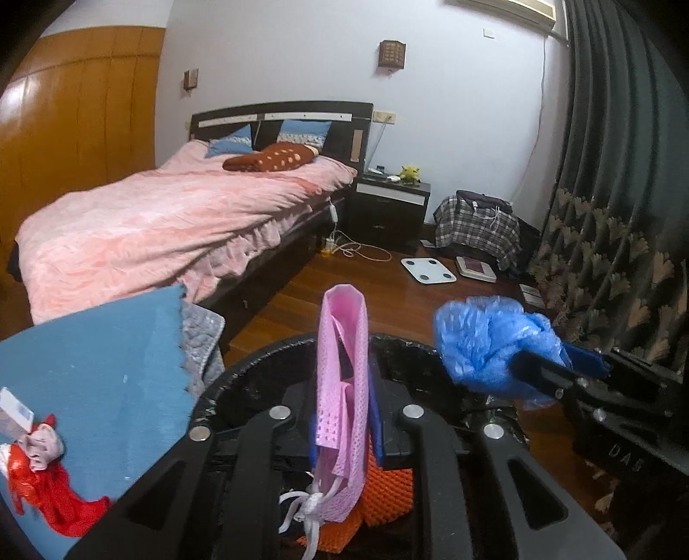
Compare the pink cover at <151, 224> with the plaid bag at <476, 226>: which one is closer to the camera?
The pink cover.
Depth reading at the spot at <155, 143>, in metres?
2.3 metres.
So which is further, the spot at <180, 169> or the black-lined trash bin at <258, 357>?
The spot at <180, 169>.
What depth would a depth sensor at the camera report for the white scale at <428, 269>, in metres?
1.6 metres.
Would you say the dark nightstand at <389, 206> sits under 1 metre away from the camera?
No.
